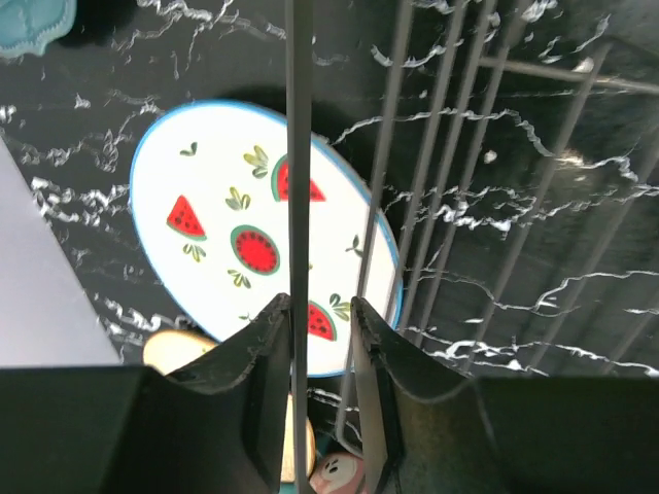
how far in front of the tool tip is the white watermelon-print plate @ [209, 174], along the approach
0.123 m
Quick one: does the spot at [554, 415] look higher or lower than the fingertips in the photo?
Lower
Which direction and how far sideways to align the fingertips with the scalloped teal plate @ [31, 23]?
0.179 m to the left
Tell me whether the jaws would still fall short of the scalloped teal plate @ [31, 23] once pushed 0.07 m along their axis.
Yep
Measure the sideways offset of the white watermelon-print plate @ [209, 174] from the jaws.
0.077 m to the left
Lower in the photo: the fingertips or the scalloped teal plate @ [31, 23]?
The fingertips
